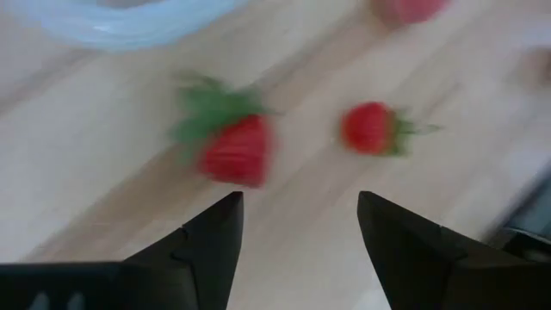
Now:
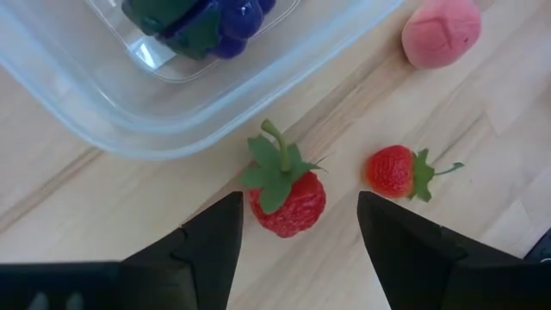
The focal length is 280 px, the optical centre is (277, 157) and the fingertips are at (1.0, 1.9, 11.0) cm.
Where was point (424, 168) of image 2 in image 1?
[402, 124]
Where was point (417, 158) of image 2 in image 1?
[396, 116]
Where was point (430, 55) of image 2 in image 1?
[414, 5]
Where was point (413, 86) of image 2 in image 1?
[393, 45]
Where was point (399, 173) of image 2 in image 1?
[377, 130]
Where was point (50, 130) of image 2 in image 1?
out of view
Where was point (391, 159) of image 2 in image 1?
[368, 116]
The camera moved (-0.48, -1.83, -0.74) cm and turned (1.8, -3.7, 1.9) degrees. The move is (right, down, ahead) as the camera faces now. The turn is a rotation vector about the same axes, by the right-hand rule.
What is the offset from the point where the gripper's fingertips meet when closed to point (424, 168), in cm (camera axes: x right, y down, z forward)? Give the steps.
In image 1: (402, 124)
Lens distortion: small
Without the rotation = (402, 124) rotated by (-1.8, 3.7, -1.9) degrees = (423, 127)
Parallax in y = 127 - 168 = -41 px
Pixels from centre = 127 - 157 = -30 px
Depth = (focal length * move down - pixels from centre * move ahead) / parallax = (280 * (-1.83) - (-30) * (-0.74)) / (-41) = (-512.4 - 22.2) / (-41) = -534.6 / (-41) = 13.0 cm
Right of the camera = (x - centre x) * depth / focal length = (424 - 277) * 13.0 / 280 = 6.8 cm
Down from the camera = (y - centre y) * depth / focal length = (168 - 157) * 13.0 / 280 = 0.5 cm
Offset = (right, down, depth) - fingertips = (6.8, 0.5, 13.0) - (1.0, 1.9, 11.0) = (5.8, -1.4, 2.0) cm
Would the fingertips close on that exact spot? no
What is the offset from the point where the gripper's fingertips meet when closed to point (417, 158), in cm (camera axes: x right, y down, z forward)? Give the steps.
In image 1: (396, 116)
Lens distortion: small
Without the rotation = (396, 116) rotated by (-1.8, 3.7, -1.9) degrees = (416, 120)
Parallax in y = 120 - 158 = -38 px
Pixels from centre = 120 - 157 = -37 px
Depth = (focal length * move down - pixels from centre * move ahead) / parallax = (280 * (-1.83) - (-37) * (-0.74)) / (-38) = (-512.4 - 27.38) / (-38) = -539.78 / (-38) = 14.2 cm
Right of the camera = (x - centre x) * depth / focal length = (417 - 277) * 14.2 / 280 = 7.1 cm
Down from the camera = (y - centre y) * depth / focal length = (158 - 157) * 14.2 / 280 = 0.1 cm
Offset = (right, down, depth) - fingertips = (7.1, 0.1, 14.2) - (1.0, 1.9, 11.0) = (6.1, -1.8, 3.2) cm
Would the fingertips close on that exact spot? no
